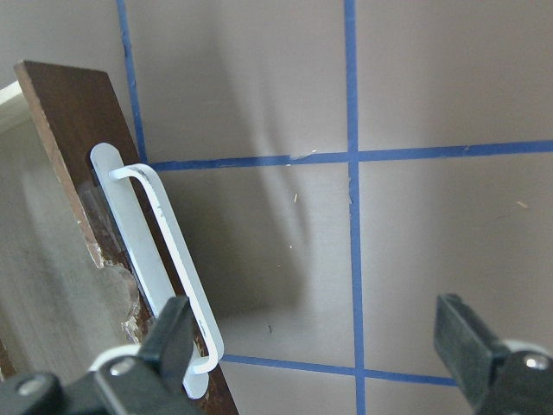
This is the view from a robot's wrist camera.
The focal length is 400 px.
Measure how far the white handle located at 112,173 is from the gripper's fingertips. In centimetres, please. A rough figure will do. 19 cm
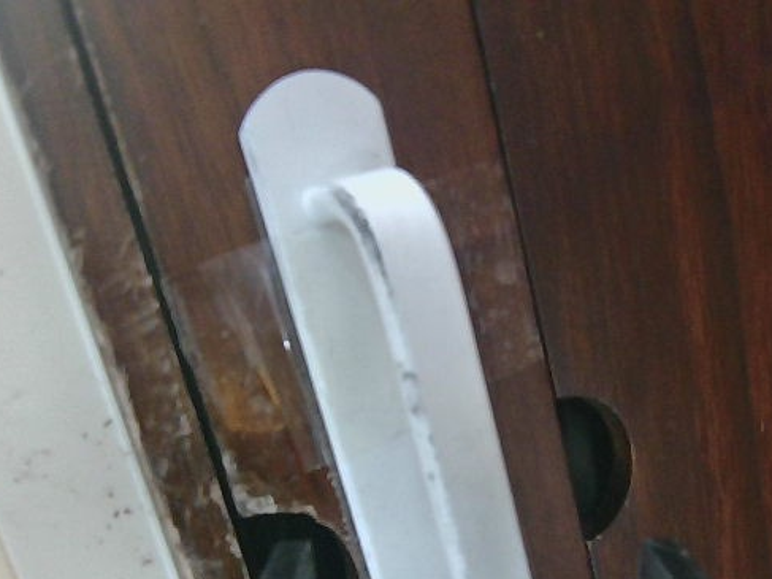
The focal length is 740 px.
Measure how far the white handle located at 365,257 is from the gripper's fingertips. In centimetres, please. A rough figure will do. 7 cm
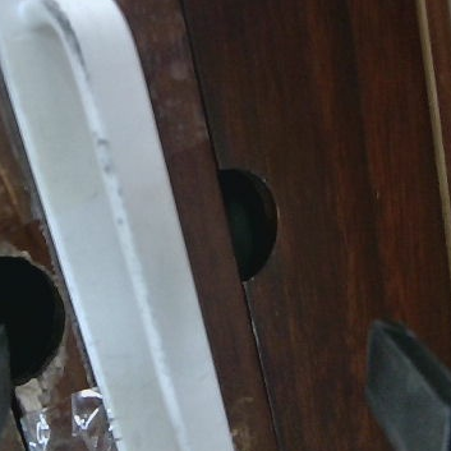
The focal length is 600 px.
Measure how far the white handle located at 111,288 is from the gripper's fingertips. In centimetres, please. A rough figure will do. 2 cm
